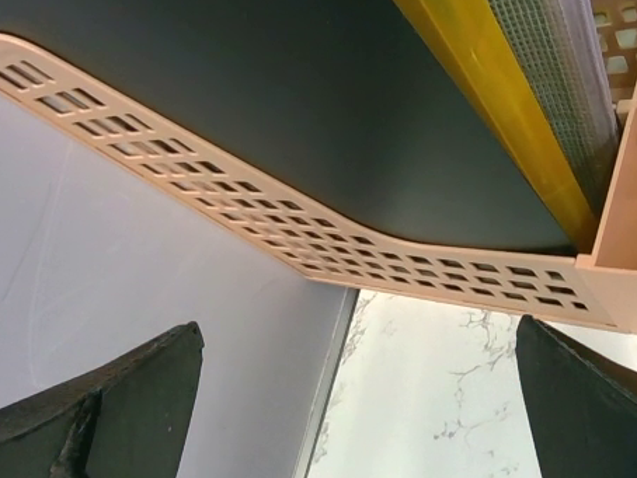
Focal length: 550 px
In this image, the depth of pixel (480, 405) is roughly 32 centimeters.
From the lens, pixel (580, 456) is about 10 centimeters away.
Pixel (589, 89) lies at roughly 23 centimeters from the camera.
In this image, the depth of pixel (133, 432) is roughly 11 centimeters.
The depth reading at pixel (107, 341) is 34 centimeters.
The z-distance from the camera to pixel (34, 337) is 31 centimeters.
